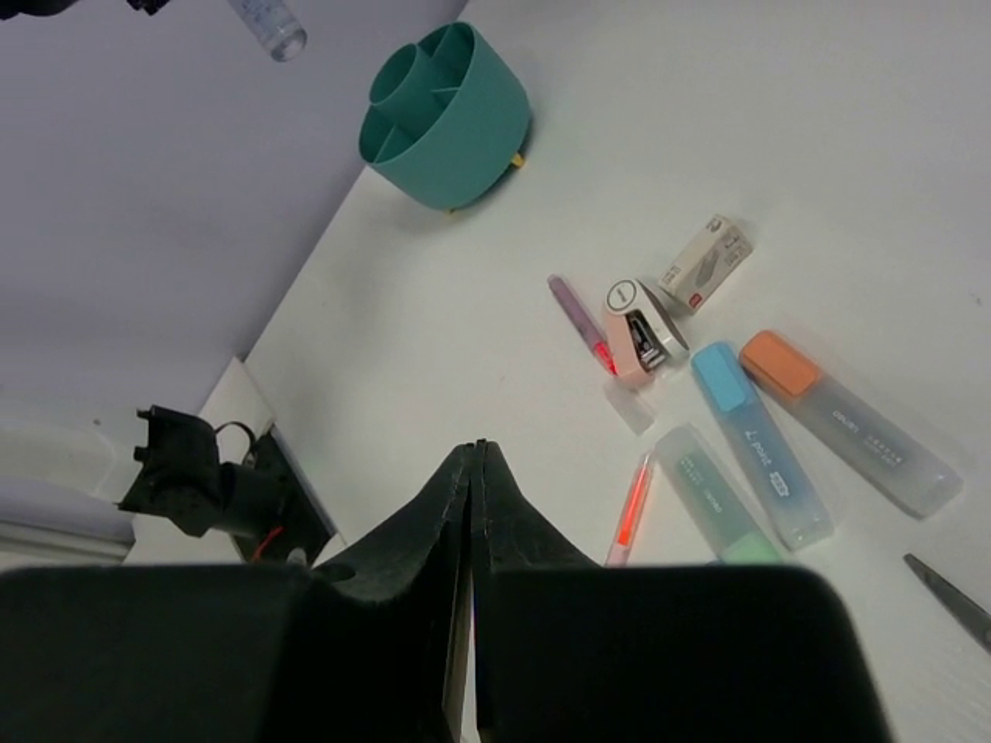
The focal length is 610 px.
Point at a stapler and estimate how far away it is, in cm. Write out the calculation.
Position in the image: (644, 339)
Opposite edges: (609, 291), (656, 367)
Apparent span = sqrt((656 - 609)^2 + (367 - 291)^2) = 89 px
Physical span: about 5.7 cm
Depth = focal length * physical span / apparent span = 610 * 5.7 / 89 = 39.1 cm
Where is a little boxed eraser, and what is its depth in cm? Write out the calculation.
Position in the image: (720, 246)
Opposite edges: (673, 297), (737, 228)
Apparent span = sqrt((737 - 673)^2 + (297 - 228)^2) = 94 px
Physical span: about 5.3 cm
Depth = focal length * physical span / apparent span = 610 * 5.3 / 94 = 34.4 cm
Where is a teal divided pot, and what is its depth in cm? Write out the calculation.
Position in the image: (445, 124)
Opposite edges: (386, 177), (502, 61)
Apparent span = sqrt((502 - 386)^2 + (177 - 61)^2) = 164 px
Physical span: about 13.5 cm
Depth = focal length * physical span / apparent span = 610 * 13.5 / 164 = 50.2 cm
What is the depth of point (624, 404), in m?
0.381
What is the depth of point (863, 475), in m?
0.280
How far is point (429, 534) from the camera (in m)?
0.089
